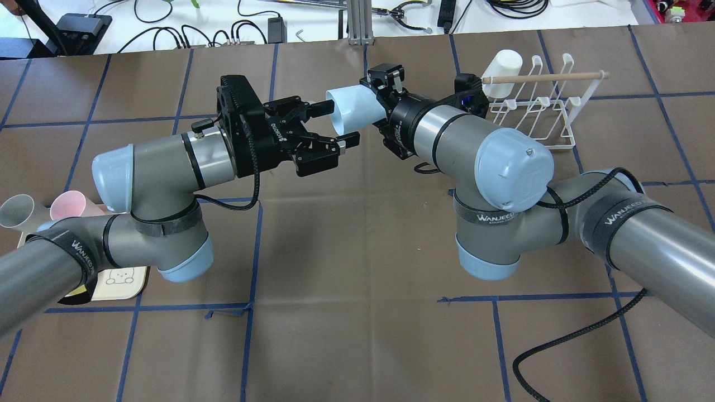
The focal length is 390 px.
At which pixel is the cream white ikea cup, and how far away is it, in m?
(506, 62), 0.816 m
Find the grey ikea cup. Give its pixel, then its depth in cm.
(19, 213), 85.9 cm
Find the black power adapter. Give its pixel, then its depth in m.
(446, 11), 1.187 m
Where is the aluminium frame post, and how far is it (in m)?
(361, 33), 1.036 m
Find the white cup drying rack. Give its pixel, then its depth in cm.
(564, 118), 92.6 cm
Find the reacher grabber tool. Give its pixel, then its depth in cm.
(396, 11), 121.5 cm
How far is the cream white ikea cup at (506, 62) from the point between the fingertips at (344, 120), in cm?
43.8
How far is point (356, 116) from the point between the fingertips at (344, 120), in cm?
2.0
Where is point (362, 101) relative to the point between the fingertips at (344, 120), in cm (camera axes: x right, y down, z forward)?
2.6, -3.1, 0.5
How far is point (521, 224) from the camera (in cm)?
44.7
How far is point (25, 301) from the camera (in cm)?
39.4
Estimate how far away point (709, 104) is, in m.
0.94
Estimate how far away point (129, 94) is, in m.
1.05
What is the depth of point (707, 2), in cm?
114.9
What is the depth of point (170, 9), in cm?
129.3
